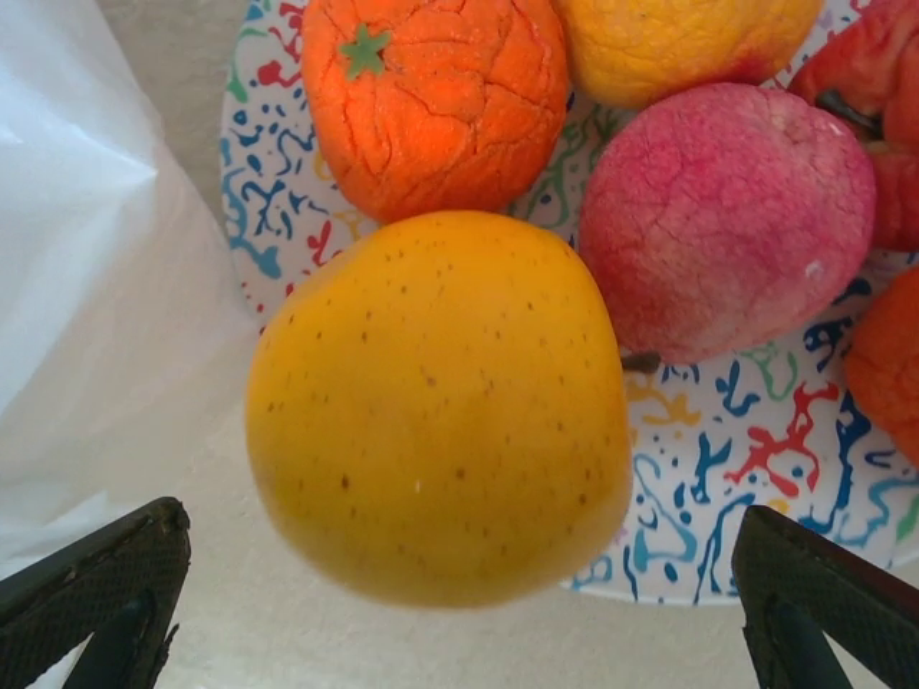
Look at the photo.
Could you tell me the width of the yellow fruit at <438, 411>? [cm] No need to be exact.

6 cm

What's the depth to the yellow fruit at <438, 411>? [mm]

81 mm

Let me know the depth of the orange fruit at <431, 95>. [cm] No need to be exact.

11 cm

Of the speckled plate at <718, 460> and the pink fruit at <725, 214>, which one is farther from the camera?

the speckled plate

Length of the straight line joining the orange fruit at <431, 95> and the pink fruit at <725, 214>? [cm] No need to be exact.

6 cm

